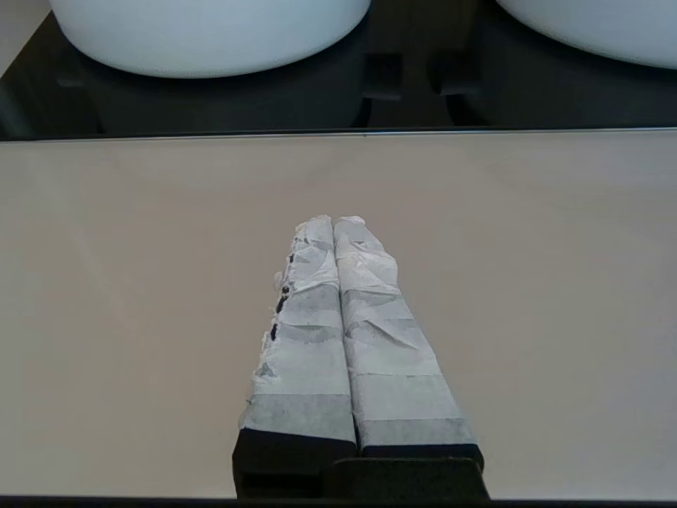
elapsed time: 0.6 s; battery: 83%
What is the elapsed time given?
The elapsed time given is 0.6 s.

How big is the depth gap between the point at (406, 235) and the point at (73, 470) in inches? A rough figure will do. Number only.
4

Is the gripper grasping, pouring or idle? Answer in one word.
Idle

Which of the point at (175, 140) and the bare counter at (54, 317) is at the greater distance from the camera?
point at (175, 140)

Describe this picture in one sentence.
Two gripper fingers wrapped in worn whitish tape reach over a plain beige surface, with two rounded white objects on a glossy black area beyond it.

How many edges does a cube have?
A cube has 12 edges.

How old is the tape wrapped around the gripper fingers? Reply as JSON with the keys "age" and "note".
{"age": null, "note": "The photo can't show how old the tape is."}

